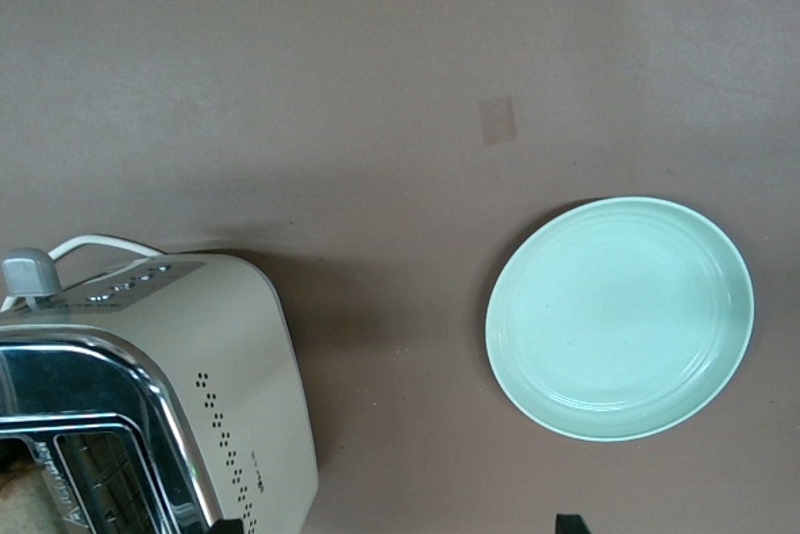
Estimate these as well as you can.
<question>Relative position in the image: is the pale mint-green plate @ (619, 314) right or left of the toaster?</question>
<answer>Right.</answer>
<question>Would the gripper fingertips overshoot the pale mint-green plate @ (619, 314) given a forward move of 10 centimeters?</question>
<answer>Nope.</answer>
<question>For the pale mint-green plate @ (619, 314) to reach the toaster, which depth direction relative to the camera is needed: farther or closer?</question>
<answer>Closer.</answer>
